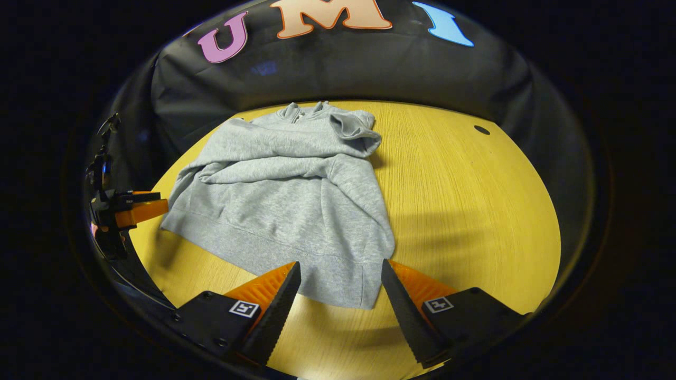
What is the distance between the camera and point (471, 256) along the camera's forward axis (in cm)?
13.5

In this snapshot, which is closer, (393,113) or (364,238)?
(364,238)

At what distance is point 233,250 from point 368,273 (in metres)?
0.159

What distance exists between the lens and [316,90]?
0.455 m

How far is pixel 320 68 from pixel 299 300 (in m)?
0.615

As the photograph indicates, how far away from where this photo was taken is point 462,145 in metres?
0.269

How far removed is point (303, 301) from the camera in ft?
0.425

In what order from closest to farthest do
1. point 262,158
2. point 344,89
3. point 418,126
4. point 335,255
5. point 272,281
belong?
point 272,281
point 335,255
point 262,158
point 418,126
point 344,89

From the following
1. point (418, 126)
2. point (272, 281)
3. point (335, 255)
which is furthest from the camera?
point (418, 126)

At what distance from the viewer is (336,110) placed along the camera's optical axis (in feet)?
1.173

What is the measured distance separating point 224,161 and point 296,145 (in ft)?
0.497

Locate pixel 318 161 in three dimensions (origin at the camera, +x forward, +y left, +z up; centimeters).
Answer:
(22.1, 2.7, 5.1)

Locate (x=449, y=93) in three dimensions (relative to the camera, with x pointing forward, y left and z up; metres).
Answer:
(0.353, -0.350, 0.361)

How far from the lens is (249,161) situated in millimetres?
249

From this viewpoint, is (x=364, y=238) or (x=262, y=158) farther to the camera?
(x=262, y=158)

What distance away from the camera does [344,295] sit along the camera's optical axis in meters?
0.129

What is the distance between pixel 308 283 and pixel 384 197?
0.463ft

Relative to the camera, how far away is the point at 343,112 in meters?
0.350

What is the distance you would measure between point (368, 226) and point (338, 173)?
84 millimetres

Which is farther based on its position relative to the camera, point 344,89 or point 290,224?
point 344,89

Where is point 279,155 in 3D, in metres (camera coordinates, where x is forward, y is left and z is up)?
(0.248, 0.093, 0.069)

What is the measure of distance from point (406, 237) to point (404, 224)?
18 millimetres

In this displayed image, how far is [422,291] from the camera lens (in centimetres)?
8.3
